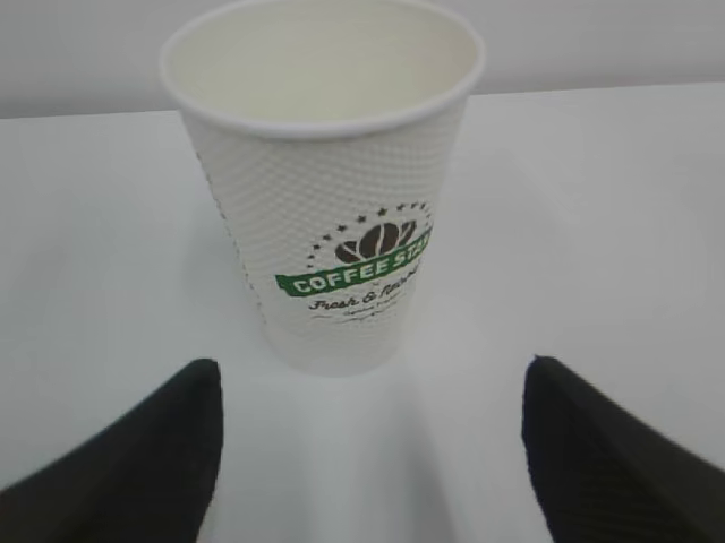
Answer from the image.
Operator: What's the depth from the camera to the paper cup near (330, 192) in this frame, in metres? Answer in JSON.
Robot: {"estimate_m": 0.138}
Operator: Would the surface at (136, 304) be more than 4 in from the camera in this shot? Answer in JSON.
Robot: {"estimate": true}
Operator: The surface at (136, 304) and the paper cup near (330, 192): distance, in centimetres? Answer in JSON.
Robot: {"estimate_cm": 13.9}
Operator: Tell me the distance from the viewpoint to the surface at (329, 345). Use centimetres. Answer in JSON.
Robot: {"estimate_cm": 19.5}
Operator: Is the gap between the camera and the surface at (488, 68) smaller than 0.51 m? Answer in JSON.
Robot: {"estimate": true}
